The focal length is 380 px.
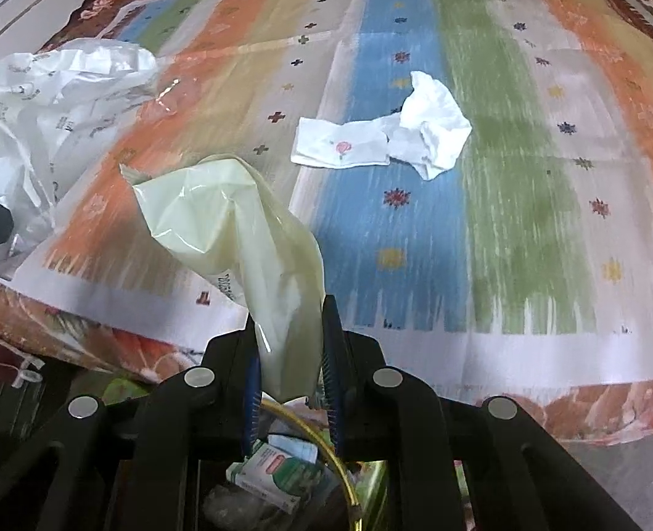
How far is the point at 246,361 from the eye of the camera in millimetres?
89

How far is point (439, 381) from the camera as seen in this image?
0.25 meters

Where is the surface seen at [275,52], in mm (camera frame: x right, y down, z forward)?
(-71, -308, 486)

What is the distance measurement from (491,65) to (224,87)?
0.36 metres

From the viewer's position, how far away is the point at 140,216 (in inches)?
14.20

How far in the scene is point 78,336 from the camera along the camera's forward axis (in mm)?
339

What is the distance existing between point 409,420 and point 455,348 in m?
0.19

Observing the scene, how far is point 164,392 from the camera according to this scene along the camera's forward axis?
0.07m

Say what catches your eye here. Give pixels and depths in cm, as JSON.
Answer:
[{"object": "striped mat", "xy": [511, 208], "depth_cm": 29.5}, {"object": "green-and-white carton", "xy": [283, 473], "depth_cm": 43.0}, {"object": "pale yellow plastic wrapper", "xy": [246, 232], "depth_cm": 9.9}]

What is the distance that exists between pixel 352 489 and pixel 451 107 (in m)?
0.36

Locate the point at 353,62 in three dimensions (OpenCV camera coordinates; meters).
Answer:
(0.039, -0.257, 0.435)

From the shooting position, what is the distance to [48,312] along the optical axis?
341mm

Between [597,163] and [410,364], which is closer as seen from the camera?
[410,364]

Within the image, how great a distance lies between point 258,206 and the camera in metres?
0.10

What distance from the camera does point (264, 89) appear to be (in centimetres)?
44.2

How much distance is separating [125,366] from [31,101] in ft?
0.95

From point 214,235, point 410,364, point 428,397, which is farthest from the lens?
point 410,364

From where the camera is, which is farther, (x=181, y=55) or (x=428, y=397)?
(x=181, y=55)
